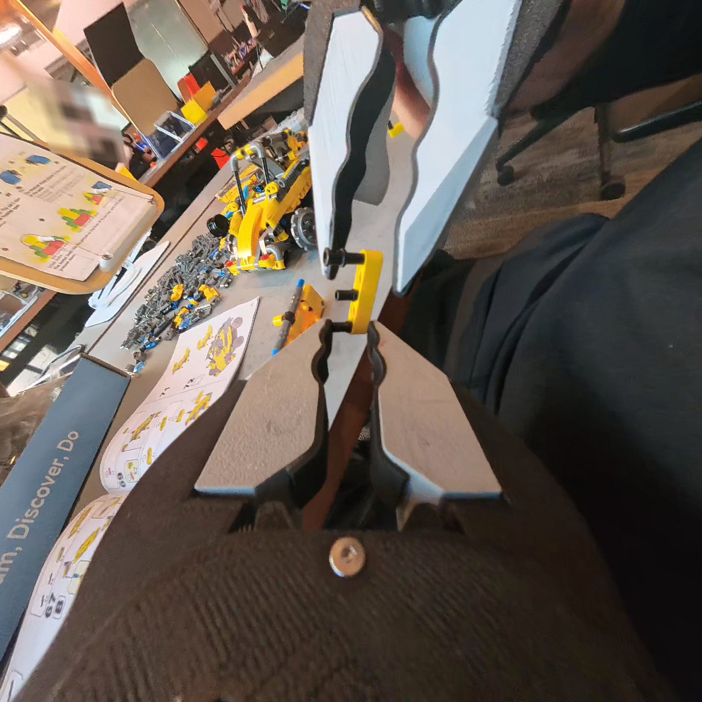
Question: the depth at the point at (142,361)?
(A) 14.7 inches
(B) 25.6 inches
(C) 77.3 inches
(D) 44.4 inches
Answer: A

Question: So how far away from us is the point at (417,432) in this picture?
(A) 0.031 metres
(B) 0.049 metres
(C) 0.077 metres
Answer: C

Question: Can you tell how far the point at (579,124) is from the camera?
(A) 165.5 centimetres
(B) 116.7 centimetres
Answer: B

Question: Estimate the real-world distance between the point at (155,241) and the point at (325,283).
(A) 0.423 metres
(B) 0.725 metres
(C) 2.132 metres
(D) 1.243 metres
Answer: C

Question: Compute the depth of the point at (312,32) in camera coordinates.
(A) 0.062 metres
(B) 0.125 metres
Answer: B

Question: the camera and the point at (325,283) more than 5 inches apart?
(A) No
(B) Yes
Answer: B

